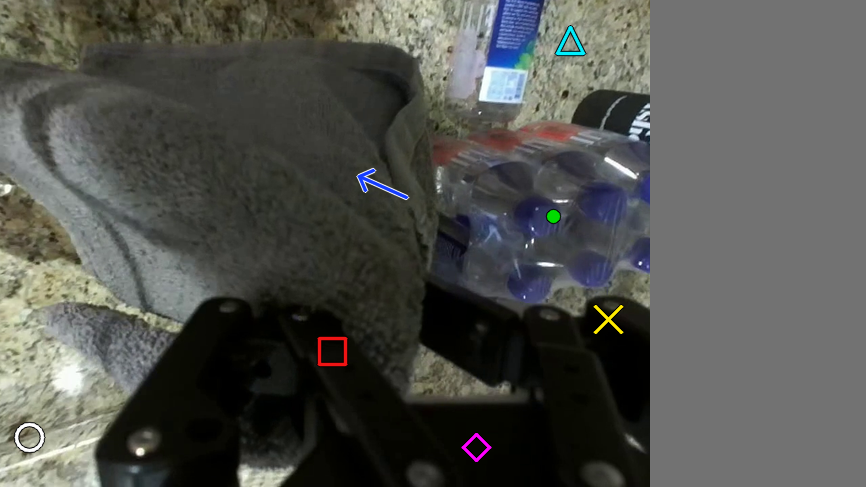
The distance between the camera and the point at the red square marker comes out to 10.4cm.
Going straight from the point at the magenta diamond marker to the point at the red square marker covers 3.3cm.
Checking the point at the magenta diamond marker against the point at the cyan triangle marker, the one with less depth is the point at the magenta diamond marker.
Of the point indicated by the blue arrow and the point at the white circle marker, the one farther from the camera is the point at the white circle marker.
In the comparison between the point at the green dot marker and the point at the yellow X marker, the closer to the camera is the point at the yellow X marker.
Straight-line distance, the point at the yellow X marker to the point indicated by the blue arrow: 7.5cm.
